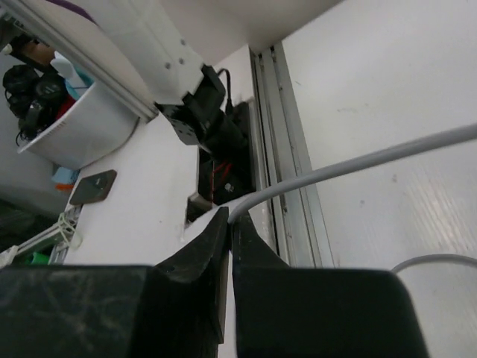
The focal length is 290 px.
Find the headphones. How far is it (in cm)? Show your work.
Position in the image: (35, 97)
Edge pixels: (9, 107), (66, 88)
Size in the image = √((66 − 9)² + (107 − 88)²) = 60 px
True size ≈ 15.1 cm
Depth = focal length × true size / size in the image = 290 × 15.1 / 60 = 73.0 cm
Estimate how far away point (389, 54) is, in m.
0.395
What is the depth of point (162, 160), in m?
0.605
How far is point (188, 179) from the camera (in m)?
0.516
